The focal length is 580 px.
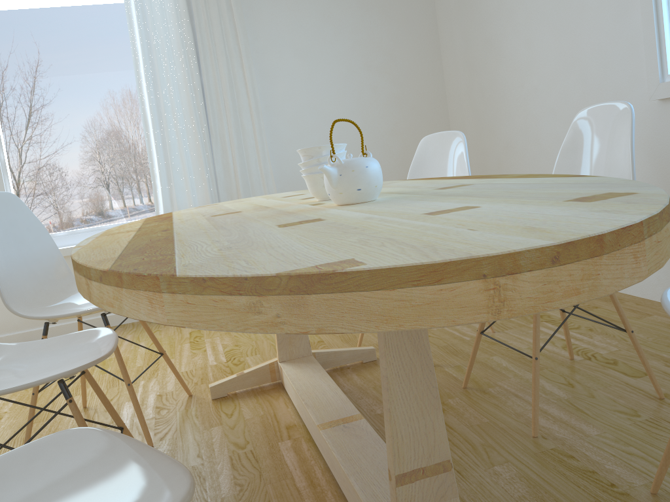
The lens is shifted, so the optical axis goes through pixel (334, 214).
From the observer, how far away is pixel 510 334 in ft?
8.09

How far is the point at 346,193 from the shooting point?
1.39 metres

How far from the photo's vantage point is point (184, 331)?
3.31 m

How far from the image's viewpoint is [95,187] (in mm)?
3703

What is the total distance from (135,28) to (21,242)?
76.6 inches

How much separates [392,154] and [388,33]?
33.7 inches

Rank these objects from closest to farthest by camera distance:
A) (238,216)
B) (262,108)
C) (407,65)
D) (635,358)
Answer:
(238,216), (635,358), (262,108), (407,65)

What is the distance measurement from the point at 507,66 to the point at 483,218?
114 inches

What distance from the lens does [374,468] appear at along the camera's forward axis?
139 centimetres

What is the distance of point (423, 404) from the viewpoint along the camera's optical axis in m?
1.05

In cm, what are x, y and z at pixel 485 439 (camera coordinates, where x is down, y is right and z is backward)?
(64, 42, -164)

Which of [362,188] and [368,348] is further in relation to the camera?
[368,348]

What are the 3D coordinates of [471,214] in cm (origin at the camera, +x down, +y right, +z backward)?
(0, 21, -89)

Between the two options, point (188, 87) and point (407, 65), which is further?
point (407, 65)

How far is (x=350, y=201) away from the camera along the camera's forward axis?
4.59 ft

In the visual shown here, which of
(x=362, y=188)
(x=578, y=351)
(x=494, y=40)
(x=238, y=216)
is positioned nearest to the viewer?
(x=362, y=188)

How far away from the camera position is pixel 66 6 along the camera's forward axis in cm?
360

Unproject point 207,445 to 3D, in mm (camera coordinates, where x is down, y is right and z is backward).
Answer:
(737, -408, -1846)

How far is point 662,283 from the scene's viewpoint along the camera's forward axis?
102 inches

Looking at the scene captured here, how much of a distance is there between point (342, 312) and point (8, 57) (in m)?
3.70

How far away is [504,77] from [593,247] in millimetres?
3130

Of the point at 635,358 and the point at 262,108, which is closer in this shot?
the point at 635,358

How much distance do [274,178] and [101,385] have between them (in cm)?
179
